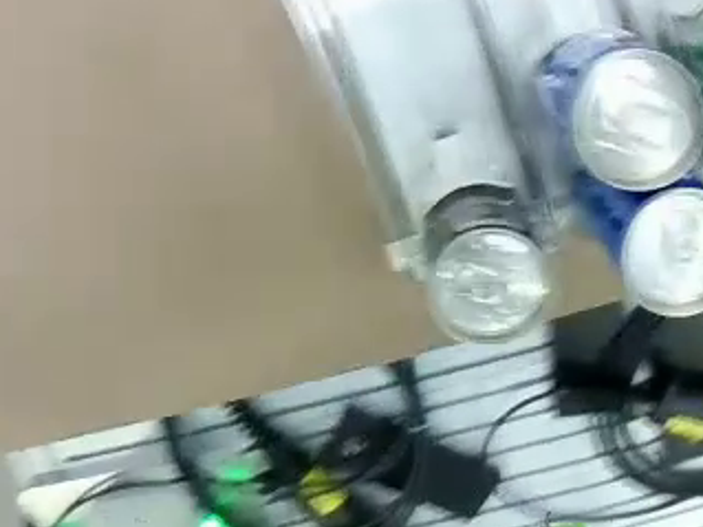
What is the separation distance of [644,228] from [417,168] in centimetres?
16.3

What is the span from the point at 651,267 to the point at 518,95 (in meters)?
0.148

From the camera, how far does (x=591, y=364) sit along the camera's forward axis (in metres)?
0.614

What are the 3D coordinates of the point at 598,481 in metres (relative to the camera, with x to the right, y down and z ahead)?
(0.225, 0.191, 0.677)

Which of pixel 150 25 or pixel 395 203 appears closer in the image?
pixel 150 25

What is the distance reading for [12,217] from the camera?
45.7 centimetres

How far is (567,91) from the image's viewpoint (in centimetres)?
29.3

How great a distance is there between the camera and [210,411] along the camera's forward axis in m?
0.661

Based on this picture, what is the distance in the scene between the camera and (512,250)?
0.318 m

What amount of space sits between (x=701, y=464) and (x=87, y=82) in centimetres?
59.2

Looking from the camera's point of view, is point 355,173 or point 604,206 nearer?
point 604,206

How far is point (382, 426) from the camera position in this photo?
0.659 meters

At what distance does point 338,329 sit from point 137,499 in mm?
323

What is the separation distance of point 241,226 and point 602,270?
0.212 meters

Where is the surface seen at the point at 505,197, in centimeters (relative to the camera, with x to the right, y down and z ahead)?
(7.0, -3.0, 35.6)

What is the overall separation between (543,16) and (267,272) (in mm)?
211

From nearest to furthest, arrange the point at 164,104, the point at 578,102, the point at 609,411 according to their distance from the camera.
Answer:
the point at 578,102
the point at 164,104
the point at 609,411

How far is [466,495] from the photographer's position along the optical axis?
2.203 ft

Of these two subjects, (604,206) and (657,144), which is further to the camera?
(604,206)

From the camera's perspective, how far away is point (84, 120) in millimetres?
431

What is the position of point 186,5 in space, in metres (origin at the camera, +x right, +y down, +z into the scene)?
(-0.085, -0.139, 0.405)

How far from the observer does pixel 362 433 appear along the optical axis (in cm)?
66.1

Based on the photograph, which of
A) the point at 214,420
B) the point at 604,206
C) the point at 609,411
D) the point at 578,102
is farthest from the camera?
the point at 214,420
